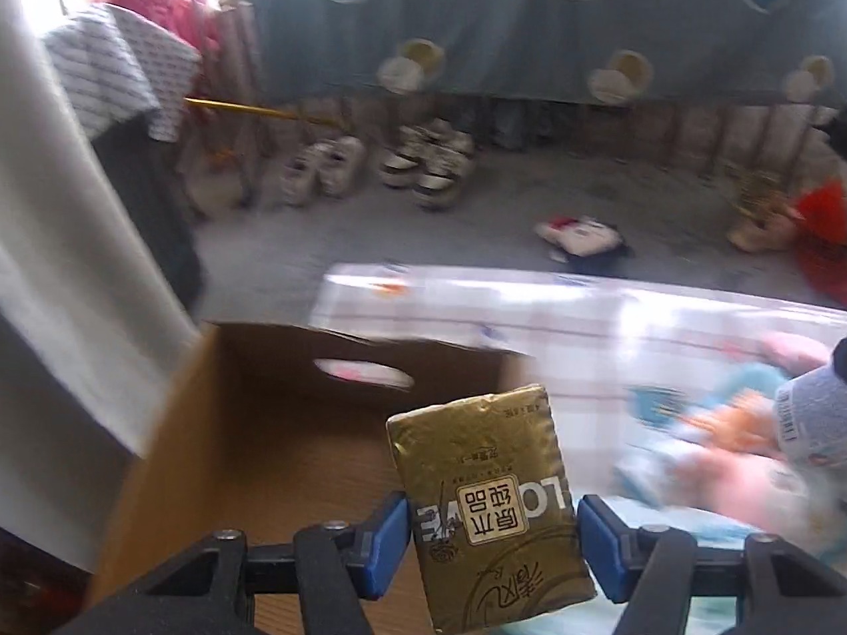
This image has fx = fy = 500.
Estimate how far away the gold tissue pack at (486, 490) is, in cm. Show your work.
Real span ≈ 6.7 cm
Opposite edges: (464, 399), (517, 620)
Apparent span = √((517 − 464)² + (620 − 399)²) = 227 px
Depth = focal length × real span / apparent span = 500 × 6.7 / 227 = 14.8 cm
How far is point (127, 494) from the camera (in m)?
0.304
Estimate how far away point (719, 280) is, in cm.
118.2
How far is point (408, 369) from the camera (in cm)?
41.2
